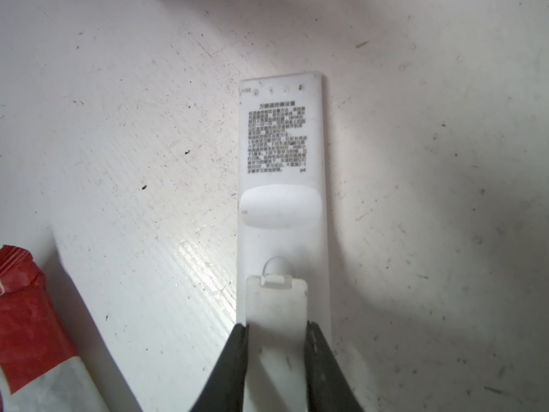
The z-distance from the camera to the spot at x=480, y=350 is four inches.
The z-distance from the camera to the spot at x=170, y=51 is six inches.
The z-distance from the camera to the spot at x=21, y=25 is seven inches.
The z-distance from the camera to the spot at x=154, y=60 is six inches.
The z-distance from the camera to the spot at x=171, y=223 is six inches.
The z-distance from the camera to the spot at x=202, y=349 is five inches.
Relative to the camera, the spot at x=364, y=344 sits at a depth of five inches.
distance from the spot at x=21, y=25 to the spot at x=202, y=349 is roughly eleven inches
